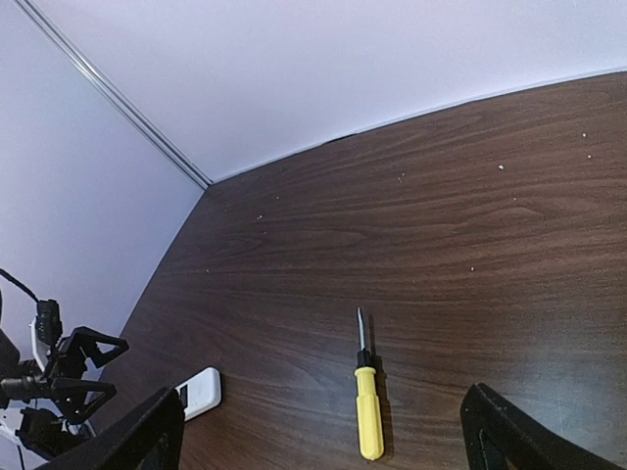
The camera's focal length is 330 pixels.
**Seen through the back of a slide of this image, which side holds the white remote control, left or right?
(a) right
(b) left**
a

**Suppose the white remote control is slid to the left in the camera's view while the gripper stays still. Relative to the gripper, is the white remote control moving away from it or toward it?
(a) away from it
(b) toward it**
a

